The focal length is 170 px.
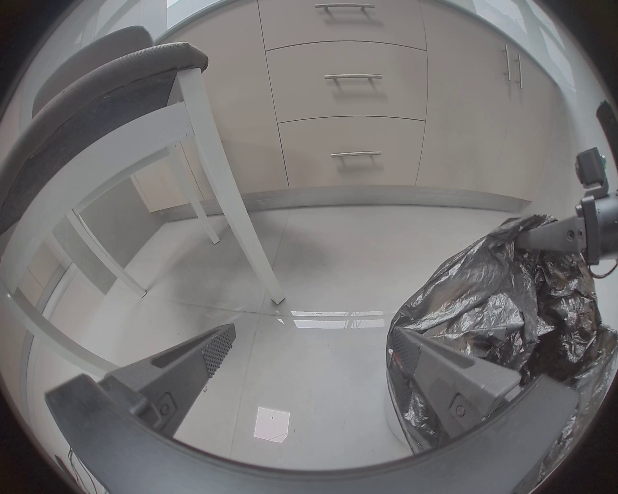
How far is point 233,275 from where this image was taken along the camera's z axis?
45.0cm

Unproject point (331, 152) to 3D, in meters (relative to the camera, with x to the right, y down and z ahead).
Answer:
(0.070, -0.296, 0.474)

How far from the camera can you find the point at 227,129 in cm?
43.2

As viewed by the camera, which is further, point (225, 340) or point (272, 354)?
point (272, 354)

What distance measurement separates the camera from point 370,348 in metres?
0.28

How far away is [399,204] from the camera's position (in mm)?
629

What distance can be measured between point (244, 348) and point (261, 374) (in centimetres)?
6.5

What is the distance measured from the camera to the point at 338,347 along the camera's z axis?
11.36 inches

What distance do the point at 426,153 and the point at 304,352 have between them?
65.6 centimetres

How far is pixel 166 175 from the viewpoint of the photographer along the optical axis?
1.765 feet

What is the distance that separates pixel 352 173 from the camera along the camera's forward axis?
1.682 feet

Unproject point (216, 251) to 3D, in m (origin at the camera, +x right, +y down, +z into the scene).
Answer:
(-0.319, 0.013, 0.537)

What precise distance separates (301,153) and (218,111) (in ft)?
1.00

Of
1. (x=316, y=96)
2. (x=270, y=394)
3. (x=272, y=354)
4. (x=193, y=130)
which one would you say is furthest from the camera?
(x=316, y=96)

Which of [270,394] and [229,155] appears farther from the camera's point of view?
[229,155]

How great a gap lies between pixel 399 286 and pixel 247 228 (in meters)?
0.36

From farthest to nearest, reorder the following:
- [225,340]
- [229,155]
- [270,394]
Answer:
[229,155] > [270,394] > [225,340]

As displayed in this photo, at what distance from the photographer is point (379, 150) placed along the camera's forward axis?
0.44 meters

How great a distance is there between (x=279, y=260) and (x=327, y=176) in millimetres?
318

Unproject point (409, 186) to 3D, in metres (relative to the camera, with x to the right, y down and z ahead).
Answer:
(0.380, -0.233, 0.550)

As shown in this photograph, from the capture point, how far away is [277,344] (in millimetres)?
303

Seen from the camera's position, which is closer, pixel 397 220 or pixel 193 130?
pixel 193 130

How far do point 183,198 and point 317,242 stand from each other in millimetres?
624
